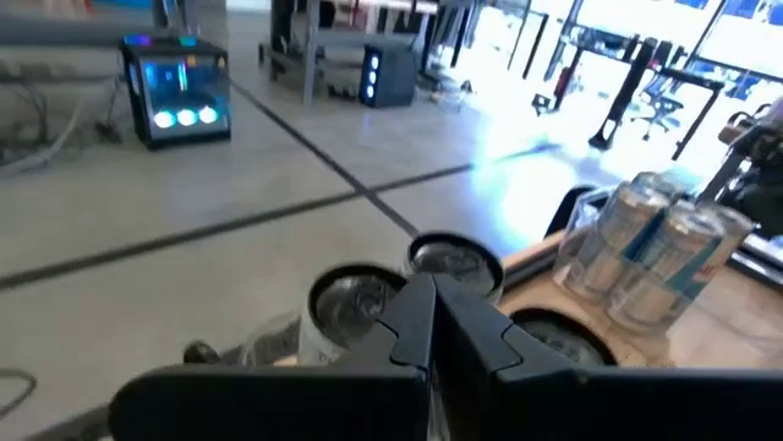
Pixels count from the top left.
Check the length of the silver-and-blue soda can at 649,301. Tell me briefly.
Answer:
It's about 5.7 inches long.
